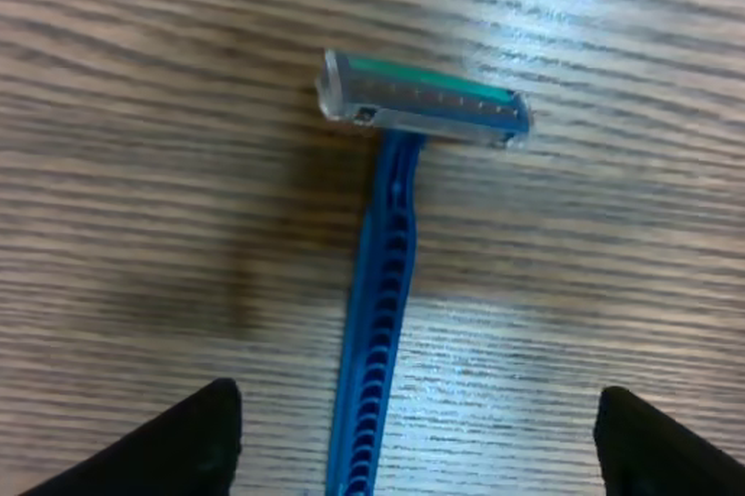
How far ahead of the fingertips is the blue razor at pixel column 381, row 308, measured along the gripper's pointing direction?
1.7 cm
